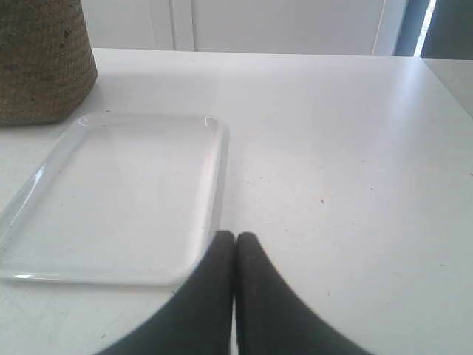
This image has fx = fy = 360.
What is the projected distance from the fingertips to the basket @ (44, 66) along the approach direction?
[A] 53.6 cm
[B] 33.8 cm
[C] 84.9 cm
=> [B]
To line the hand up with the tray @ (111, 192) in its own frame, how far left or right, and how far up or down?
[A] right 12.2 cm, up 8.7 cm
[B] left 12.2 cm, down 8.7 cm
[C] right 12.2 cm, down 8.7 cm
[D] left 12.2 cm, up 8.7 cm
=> [B]
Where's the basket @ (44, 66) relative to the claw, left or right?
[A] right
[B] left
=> [B]
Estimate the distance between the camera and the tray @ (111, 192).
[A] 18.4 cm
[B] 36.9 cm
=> [B]
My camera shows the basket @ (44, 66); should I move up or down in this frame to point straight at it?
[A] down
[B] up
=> [B]
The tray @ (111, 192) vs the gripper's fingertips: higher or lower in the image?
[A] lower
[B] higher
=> [B]
